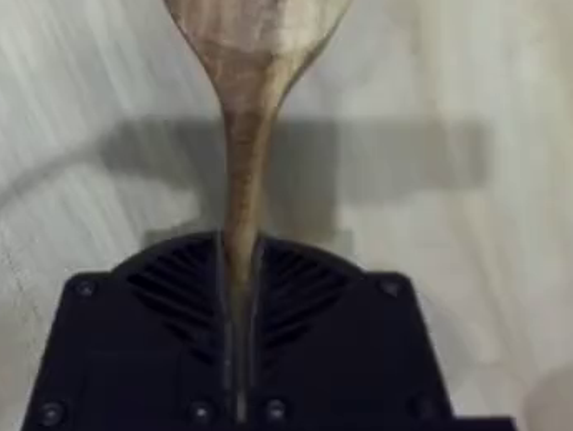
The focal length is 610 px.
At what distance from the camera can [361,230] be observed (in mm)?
266

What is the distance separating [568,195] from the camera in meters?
0.280

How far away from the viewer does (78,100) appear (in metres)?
0.238

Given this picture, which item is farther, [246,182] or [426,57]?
[426,57]

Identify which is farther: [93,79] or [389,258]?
[389,258]

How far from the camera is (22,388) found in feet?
0.822

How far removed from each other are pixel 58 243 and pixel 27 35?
0.277 feet

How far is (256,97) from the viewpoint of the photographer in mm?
194

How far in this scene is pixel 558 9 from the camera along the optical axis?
0.265 meters

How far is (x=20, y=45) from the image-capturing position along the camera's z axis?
0.757ft

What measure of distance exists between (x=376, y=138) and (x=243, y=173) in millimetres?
84

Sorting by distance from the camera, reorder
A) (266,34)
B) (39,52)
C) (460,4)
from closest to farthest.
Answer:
(266,34) → (39,52) → (460,4)

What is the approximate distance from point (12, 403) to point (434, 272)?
190 millimetres

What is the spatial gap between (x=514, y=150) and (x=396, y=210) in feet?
0.188

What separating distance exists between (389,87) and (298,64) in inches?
2.96

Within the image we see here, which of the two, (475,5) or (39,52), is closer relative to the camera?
(39,52)

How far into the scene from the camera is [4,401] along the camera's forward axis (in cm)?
25.0

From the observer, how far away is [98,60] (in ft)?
0.776

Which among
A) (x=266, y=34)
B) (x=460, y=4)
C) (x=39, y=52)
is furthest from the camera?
(x=460, y=4)

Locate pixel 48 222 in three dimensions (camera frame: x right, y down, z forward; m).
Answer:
(-0.098, 0.003, 0.243)

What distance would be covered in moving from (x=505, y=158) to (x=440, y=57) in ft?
0.173

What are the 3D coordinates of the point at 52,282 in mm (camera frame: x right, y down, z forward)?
(-98, 28, 246)

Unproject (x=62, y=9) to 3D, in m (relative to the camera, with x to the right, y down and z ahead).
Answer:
(-0.089, -0.082, 0.231)
